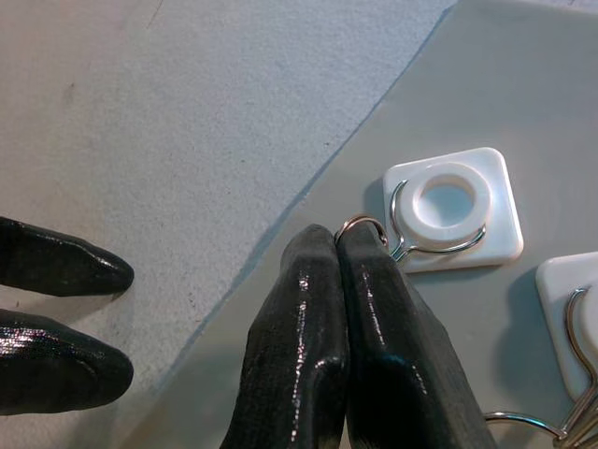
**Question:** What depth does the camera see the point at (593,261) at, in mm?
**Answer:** 114

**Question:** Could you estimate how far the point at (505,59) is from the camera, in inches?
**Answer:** 6

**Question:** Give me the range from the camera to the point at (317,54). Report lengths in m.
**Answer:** 0.20

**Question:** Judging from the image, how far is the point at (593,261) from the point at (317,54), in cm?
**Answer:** 16

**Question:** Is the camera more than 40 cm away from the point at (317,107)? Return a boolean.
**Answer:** False

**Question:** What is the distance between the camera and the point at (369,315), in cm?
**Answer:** 6

